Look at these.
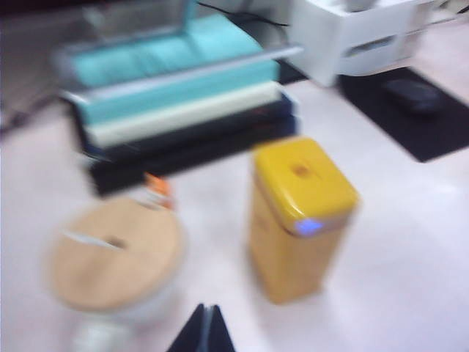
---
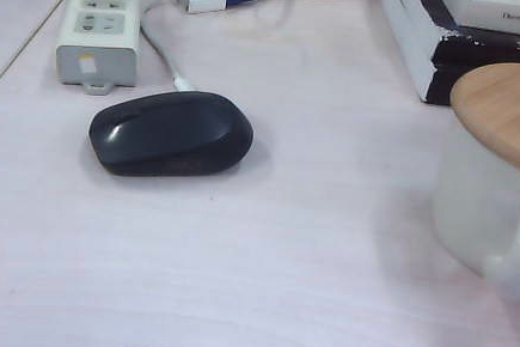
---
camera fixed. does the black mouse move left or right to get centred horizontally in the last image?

Right.

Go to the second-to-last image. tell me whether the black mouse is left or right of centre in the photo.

Right.

